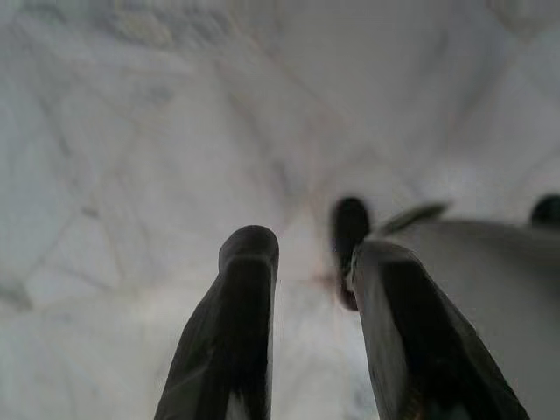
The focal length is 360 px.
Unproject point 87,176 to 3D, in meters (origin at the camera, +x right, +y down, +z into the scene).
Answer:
(-0.374, -0.060, 0.675)

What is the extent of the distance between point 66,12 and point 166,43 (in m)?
0.196

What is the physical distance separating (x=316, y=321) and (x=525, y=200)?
43.1 centimetres

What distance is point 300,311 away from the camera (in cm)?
66.4

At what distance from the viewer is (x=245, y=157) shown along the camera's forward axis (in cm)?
65.1

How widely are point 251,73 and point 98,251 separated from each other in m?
0.447

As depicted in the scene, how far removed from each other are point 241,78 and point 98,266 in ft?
1.483

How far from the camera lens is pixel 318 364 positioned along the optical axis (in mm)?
663

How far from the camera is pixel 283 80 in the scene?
634 millimetres

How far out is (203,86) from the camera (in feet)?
2.106

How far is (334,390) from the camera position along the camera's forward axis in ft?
2.183

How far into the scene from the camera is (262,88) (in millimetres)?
637

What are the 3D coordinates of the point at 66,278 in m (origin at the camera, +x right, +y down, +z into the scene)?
(-0.429, 0.140, 0.699)

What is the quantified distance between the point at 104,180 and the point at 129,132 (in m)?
0.104

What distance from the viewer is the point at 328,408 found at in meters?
0.669

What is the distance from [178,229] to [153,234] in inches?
1.94

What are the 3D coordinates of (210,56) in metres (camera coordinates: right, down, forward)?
(-0.131, -0.271, 0.637)

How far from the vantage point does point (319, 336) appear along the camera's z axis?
2.166 feet
